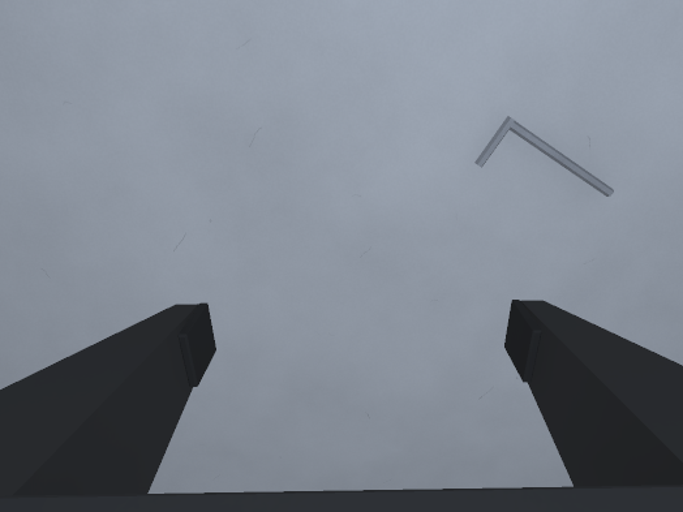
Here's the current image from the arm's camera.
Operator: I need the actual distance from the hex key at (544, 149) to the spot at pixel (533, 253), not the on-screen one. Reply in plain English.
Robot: A string stretched from the hex key at (544, 149) to the spot at pixel (533, 253) would measure 4.3 cm.
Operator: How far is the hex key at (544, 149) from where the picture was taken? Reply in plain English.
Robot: Relative to the camera, the hex key at (544, 149) sits at a depth of 13.7 cm.
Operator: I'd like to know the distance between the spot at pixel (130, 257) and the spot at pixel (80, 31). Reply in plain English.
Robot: Measured point to point, the spot at pixel (130, 257) and the spot at pixel (80, 31) are 8.0 cm apart.
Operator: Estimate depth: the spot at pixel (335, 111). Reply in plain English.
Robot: The distance between the lens and the spot at pixel (335, 111) is 13.8 cm.
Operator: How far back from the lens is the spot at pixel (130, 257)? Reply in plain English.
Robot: The distance from the camera to the spot at pixel (130, 257) is 16.6 cm.
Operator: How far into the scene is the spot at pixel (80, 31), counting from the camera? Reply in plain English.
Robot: The camera sees the spot at pixel (80, 31) at a depth of 13.2 cm.
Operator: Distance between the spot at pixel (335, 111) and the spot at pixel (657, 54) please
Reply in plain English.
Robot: Taking depth into account, the spot at pixel (335, 111) and the spot at pixel (657, 54) are 11.0 cm apart.
